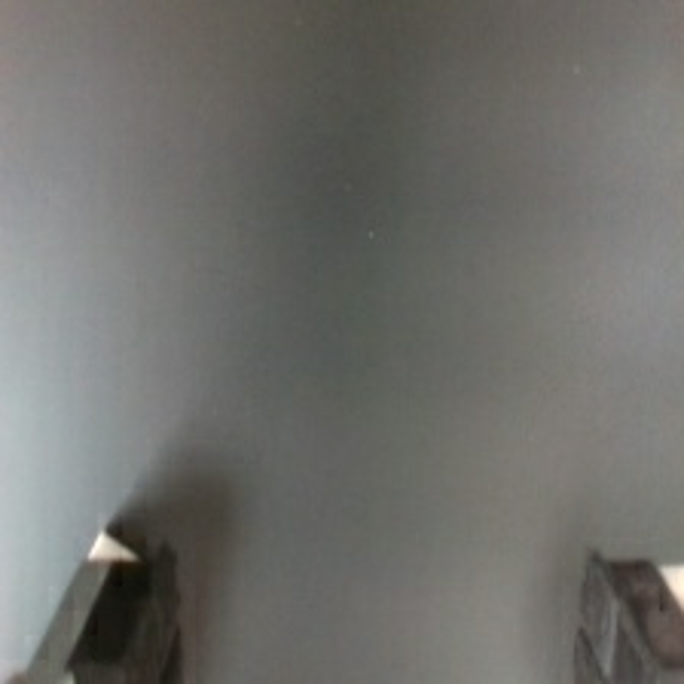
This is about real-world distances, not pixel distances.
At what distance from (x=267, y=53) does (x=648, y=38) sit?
112 millimetres

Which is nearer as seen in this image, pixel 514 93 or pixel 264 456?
pixel 514 93

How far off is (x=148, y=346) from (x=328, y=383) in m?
0.060

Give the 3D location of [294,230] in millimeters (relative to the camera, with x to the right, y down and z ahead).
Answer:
(-17, -19, 153)

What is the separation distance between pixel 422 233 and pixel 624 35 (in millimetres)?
66

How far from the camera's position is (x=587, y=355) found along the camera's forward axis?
157 mm

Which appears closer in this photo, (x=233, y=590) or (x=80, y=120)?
(x=80, y=120)

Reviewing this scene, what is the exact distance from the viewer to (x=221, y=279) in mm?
156

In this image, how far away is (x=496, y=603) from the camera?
0.174 metres

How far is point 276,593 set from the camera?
0.176m

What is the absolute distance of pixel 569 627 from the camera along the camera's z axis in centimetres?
17.5

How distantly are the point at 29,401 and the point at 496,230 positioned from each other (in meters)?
0.159

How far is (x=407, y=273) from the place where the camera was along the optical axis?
0.154 metres

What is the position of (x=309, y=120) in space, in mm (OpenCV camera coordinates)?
(-11, -37, 147)

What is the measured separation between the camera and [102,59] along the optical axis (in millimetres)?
146

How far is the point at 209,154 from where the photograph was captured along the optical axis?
0.491 ft

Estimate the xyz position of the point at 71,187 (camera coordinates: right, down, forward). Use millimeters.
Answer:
(-87, -26, 153)

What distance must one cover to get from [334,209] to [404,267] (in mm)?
25

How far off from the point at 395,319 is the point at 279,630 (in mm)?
79

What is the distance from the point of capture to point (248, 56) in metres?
0.144

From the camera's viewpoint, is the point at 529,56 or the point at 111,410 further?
the point at 111,410
